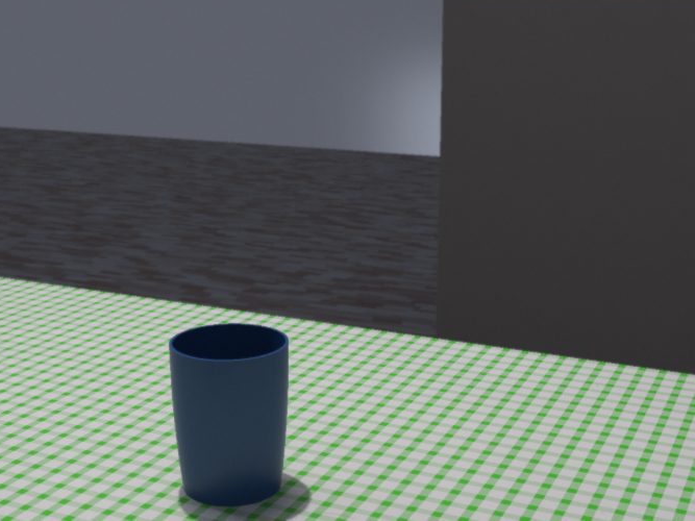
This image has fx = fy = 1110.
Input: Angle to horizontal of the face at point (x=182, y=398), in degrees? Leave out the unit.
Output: 88
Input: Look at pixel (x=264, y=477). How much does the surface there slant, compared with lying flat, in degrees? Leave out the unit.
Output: 84
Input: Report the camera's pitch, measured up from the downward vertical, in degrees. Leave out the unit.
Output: 76
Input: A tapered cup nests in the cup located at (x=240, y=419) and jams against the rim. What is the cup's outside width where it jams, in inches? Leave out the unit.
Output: 1.7
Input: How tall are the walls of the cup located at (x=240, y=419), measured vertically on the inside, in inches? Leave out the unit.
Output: 2.1
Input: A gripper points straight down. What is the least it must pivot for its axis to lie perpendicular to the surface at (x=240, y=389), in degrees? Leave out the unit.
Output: 89
